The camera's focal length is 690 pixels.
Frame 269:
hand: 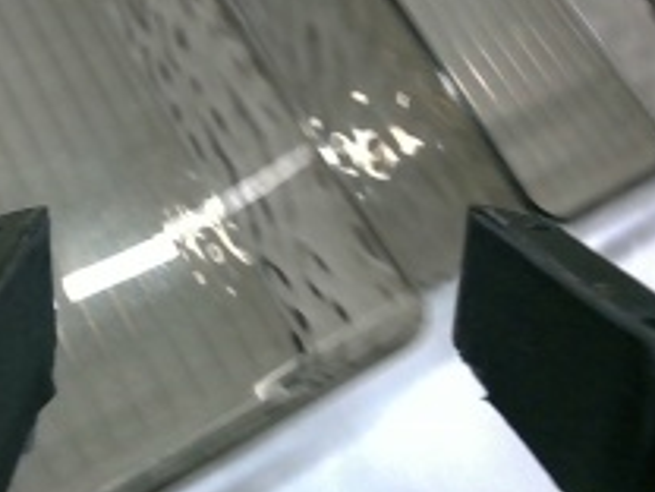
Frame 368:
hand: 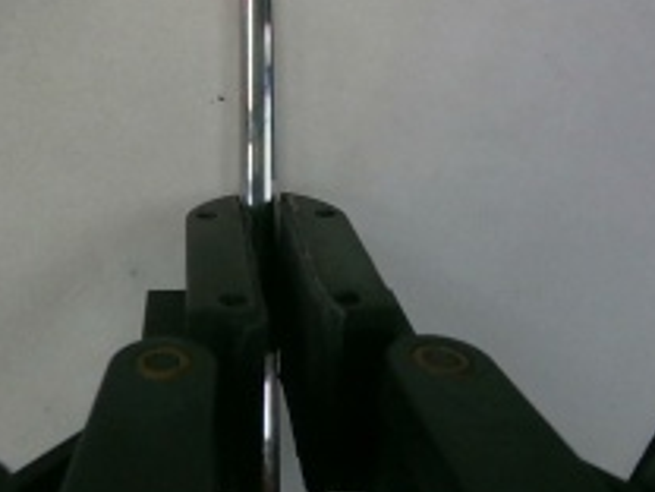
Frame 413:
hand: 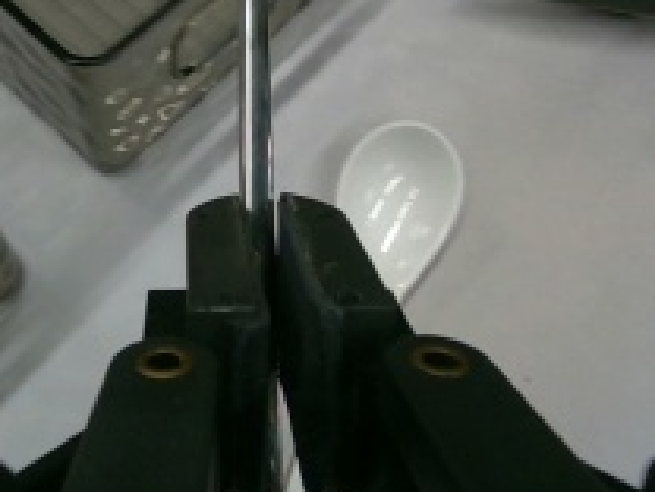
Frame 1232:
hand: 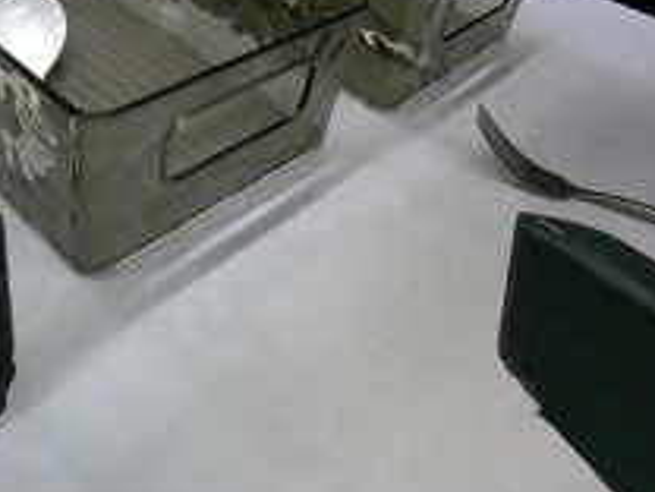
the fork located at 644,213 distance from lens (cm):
36.0
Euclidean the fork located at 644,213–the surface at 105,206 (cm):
26.1
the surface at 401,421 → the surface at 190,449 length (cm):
7.4
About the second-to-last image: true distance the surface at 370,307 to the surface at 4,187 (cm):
20.5
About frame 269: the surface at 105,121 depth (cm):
23.2
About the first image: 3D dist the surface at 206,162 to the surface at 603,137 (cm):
17.2
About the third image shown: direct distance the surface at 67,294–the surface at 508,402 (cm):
19.4
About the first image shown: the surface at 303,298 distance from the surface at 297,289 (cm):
0.4
